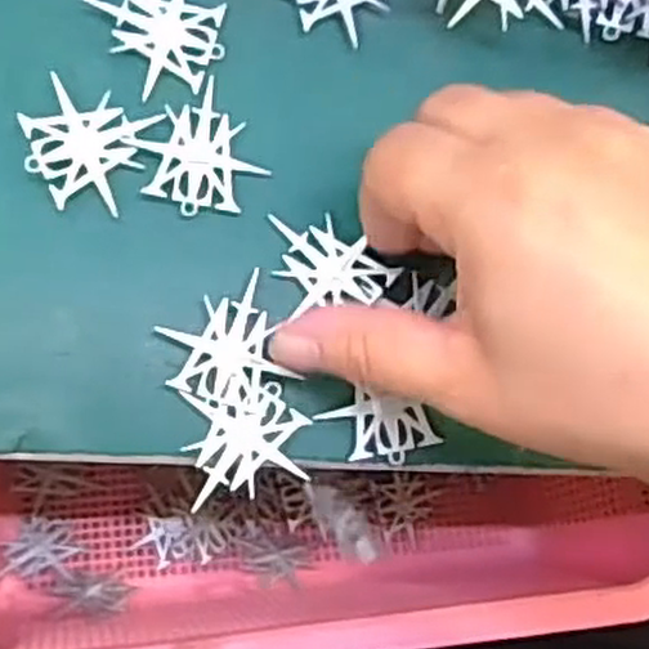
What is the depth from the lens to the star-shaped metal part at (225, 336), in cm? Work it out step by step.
Edge pixels: (167, 382), (271, 336)
True size across the view ~ 3.2 cm
Apparent size = sqrt((271 - 167)**2 + (382 - 336)**2) = 114 px
Focal length ~ 930 px
Depth = focal length * true size / apparent size = 930 * 3.2 / 114 = 26.1 cm
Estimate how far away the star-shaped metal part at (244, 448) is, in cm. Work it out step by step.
Edge pixels: (179, 393), (308, 480)
True size across the view ~ 4.3 cm
Apparent size = sqrt((308 - 179)**2 + (480 - 393)**2) = 156 px
Depth = focal length * true size / apparent size = 930 * 4.3 / 156 = 25.6 cm
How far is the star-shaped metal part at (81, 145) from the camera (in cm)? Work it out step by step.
Edge pixels: (16, 120), (144, 169)
True size across the view ~ 3.8 cm
Apparent size = sqrt((144 - 16)**2 + (169 - 120)**2) = 137 px
Depth = focal length * true size / apparent size = 930 * 3.8 / 137 = 25.8 cm
